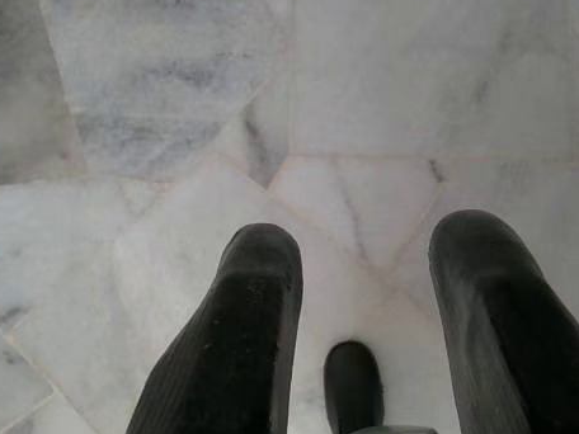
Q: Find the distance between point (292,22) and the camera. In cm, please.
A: About 73.0 cm.
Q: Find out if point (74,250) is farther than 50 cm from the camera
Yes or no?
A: Yes.
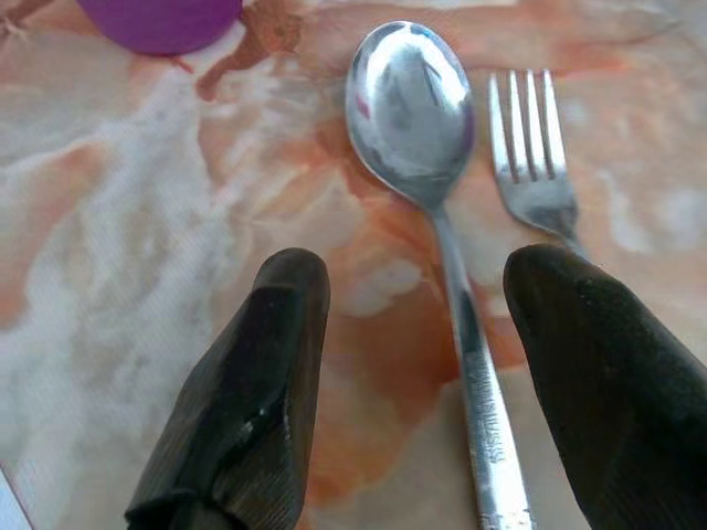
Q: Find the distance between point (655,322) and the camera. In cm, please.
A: About 6.6 cm.
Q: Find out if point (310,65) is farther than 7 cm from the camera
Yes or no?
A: Yes.
